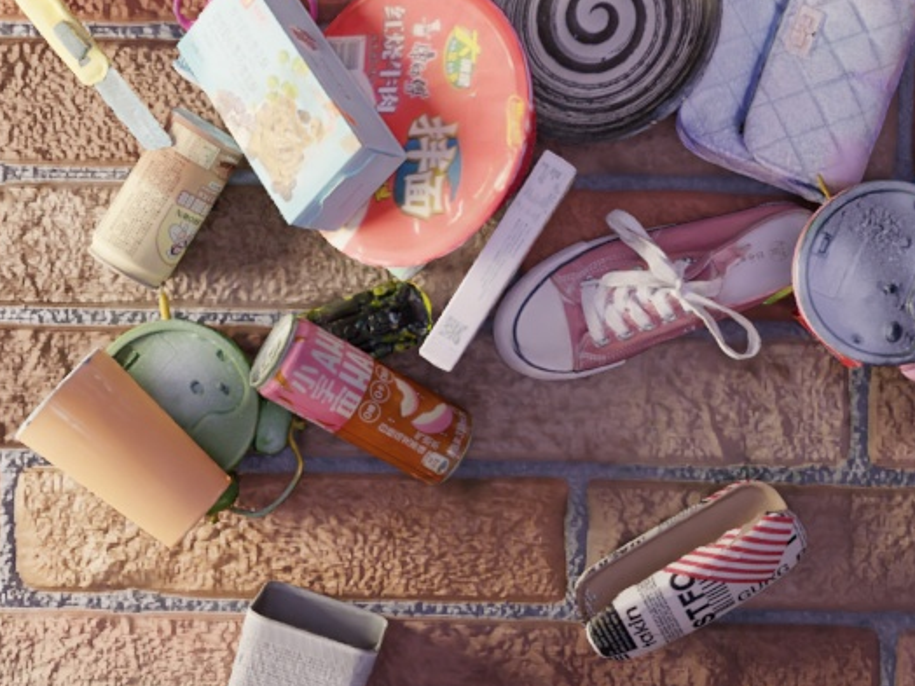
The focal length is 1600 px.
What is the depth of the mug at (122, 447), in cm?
102.9
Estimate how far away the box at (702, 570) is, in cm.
109.5
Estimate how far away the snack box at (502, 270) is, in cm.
107.3
